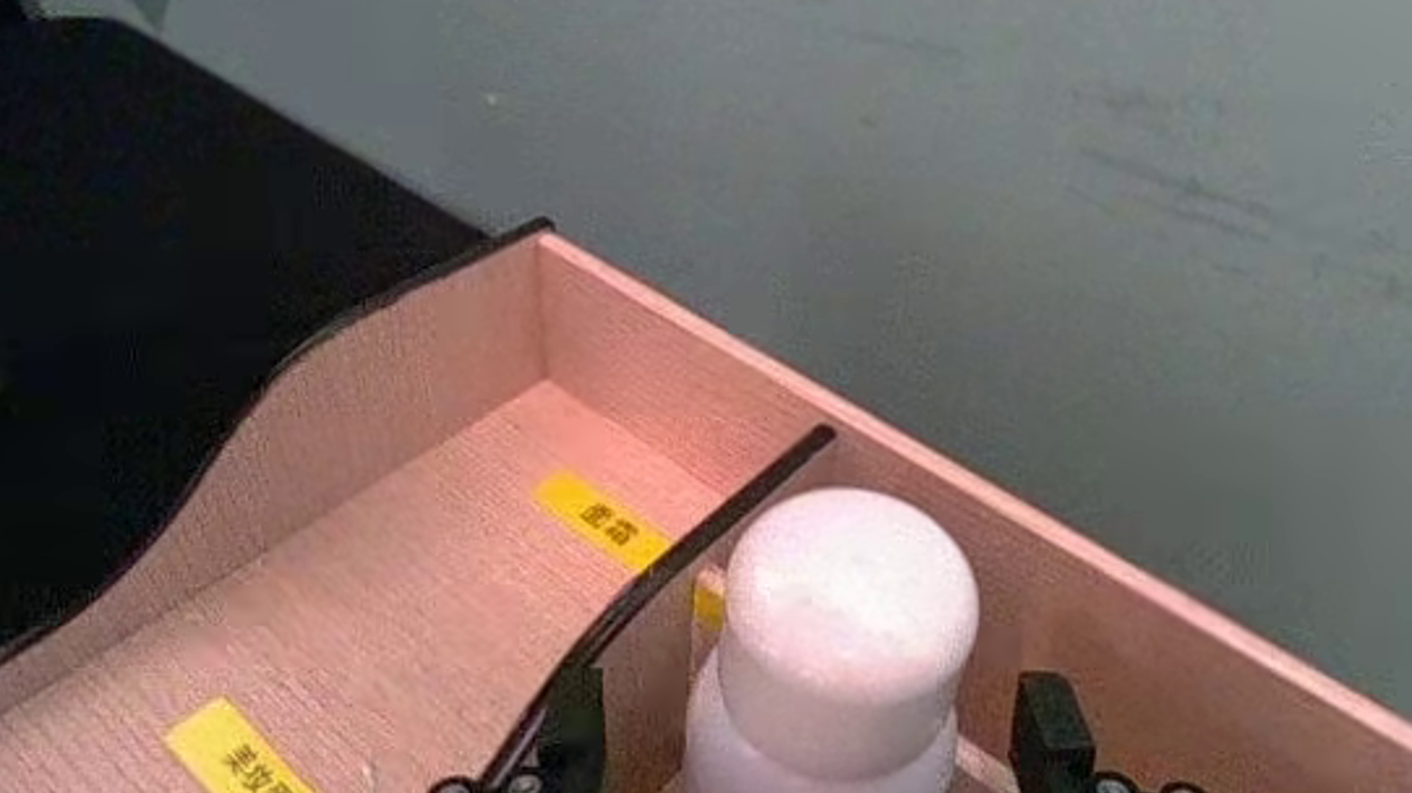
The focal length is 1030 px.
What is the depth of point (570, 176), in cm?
47.4
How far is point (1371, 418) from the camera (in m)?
0.295
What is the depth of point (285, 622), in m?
0.252
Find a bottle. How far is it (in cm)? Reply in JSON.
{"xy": [818, 765], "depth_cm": 14.3}
